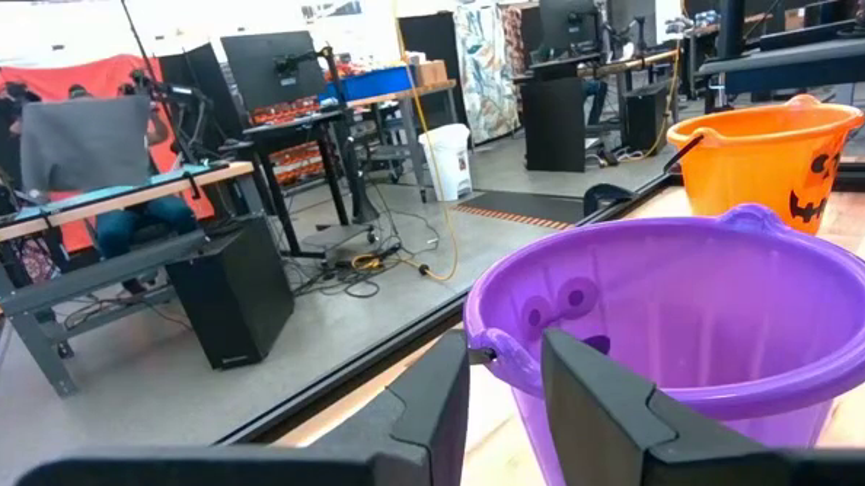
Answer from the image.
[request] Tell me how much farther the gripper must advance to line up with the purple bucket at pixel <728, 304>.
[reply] 13.8 cm along the approach axis.
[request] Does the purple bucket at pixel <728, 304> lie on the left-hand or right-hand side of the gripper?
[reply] Looks like right.
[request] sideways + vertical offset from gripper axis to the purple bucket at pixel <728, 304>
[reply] Go 13.5 cm to the right and 5.2 cm down.
